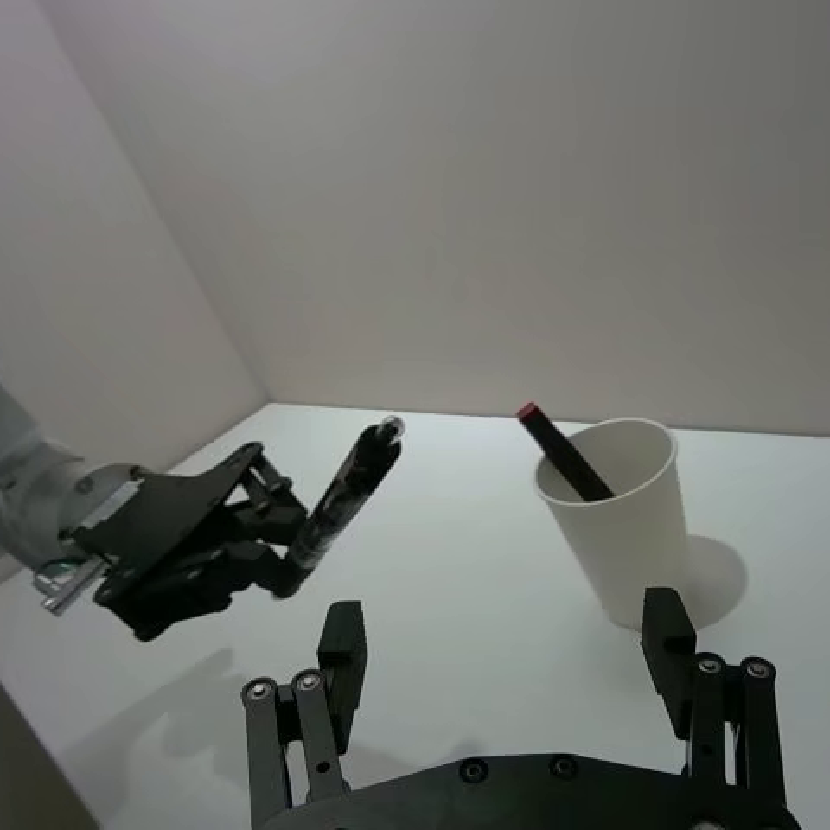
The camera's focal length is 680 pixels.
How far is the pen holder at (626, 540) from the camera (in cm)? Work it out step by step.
Real size ≈ 11.1 cm
Edge pixels: (586, 429), (676, 589)
Size in pixels = √((676 - 586)² + (589 - 429)²) = 184 px
Distance from the camera = focal length × real size / size in pixels = 680 × 11.1 / 184 = 41.0 cm
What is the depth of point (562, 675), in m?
0.434
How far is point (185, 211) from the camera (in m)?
0.880
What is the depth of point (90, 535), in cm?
30.6
